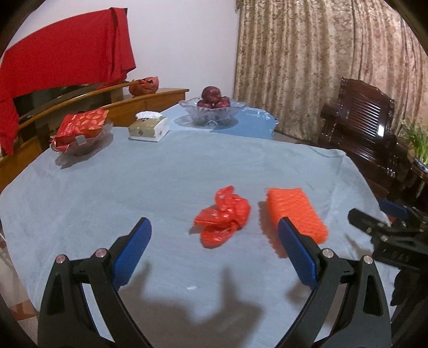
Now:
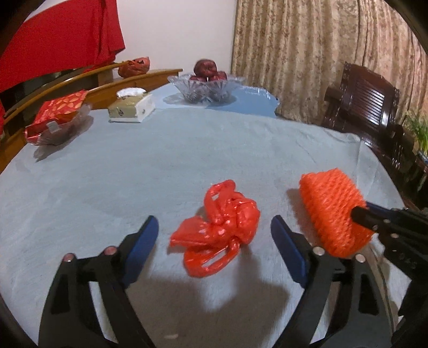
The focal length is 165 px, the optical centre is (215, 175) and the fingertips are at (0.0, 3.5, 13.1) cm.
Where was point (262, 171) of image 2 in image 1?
[255, 182]
